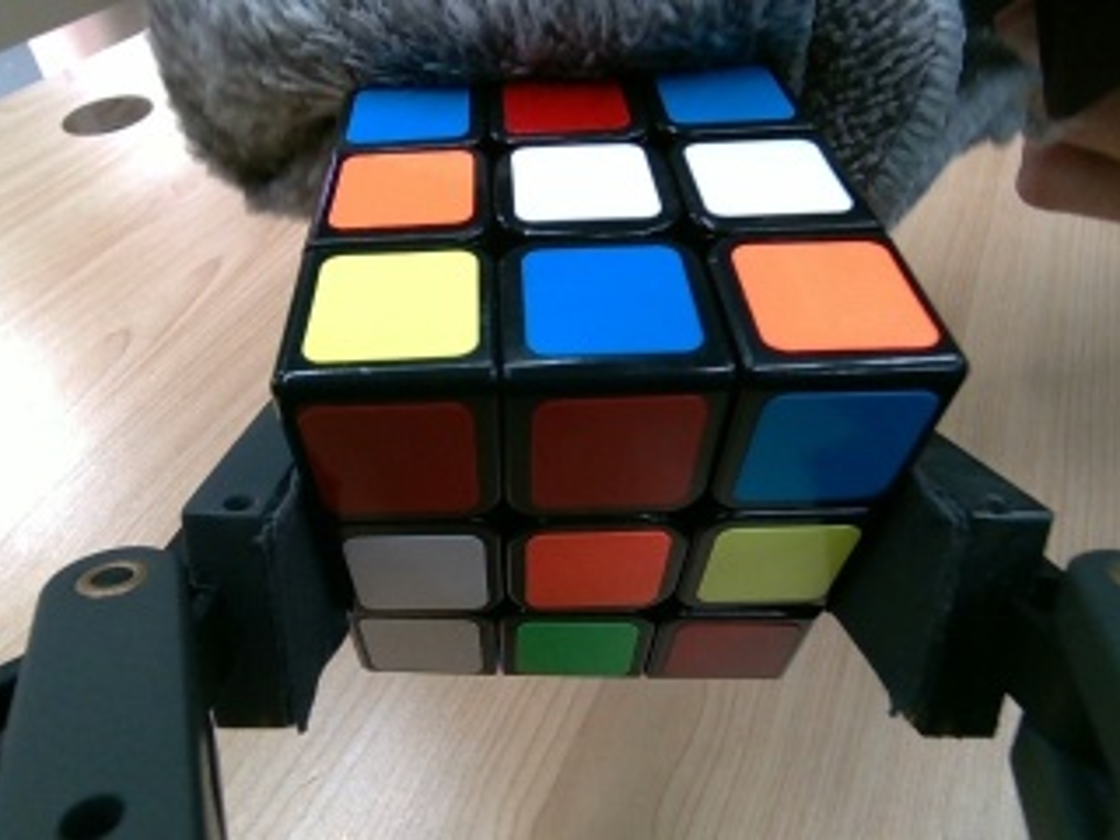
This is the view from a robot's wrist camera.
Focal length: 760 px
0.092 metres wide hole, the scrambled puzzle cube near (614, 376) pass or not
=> yes
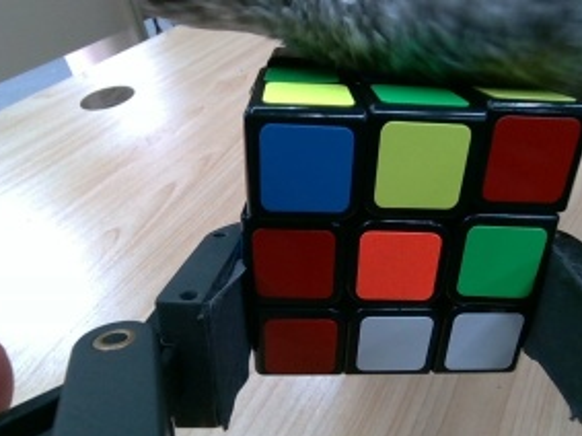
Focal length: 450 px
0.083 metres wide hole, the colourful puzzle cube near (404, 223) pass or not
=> yes
